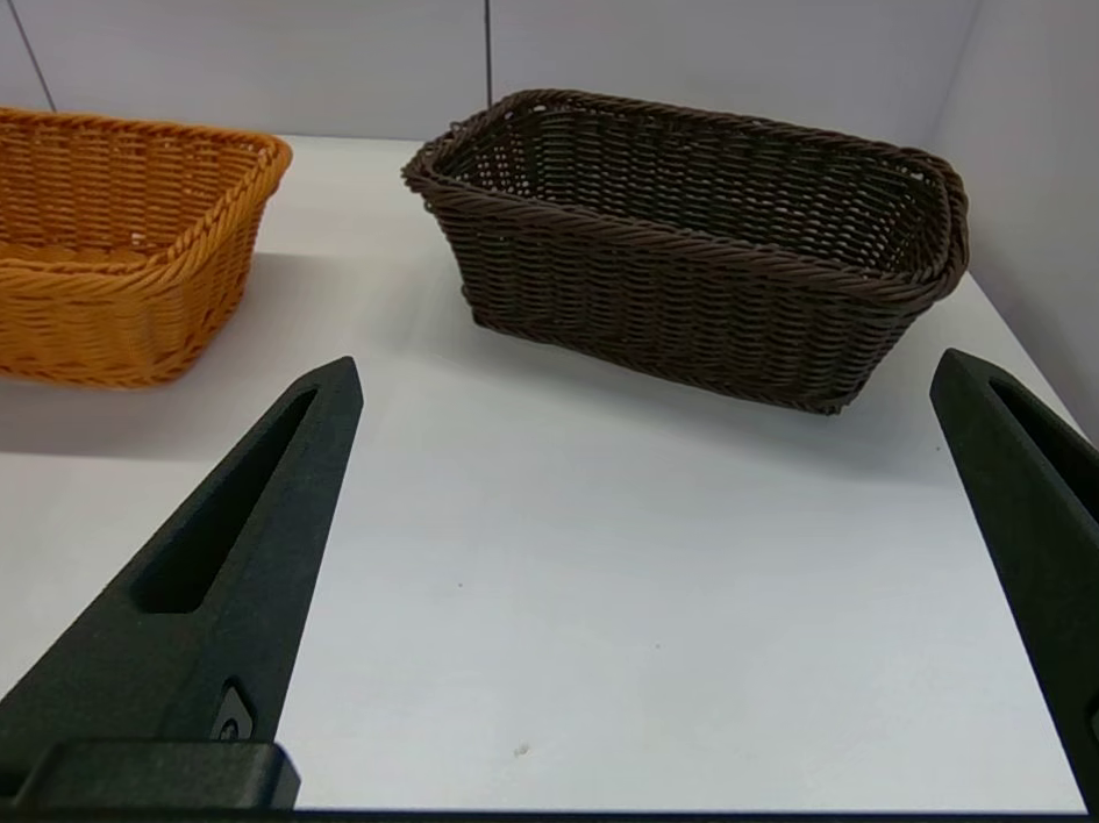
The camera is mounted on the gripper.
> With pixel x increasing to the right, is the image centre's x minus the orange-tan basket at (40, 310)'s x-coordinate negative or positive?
Positive
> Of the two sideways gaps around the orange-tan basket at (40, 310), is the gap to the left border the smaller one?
Yes
